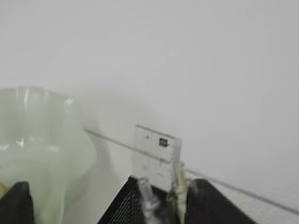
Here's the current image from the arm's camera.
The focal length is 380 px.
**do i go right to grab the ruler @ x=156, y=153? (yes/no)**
Yes

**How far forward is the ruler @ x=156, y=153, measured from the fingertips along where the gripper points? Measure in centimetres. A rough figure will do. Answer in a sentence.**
Ignoring sideways offset, the ruler @ x=156, y=153 is ahead of the fingertips along the gripper's pointing direction by 8 centimetres.

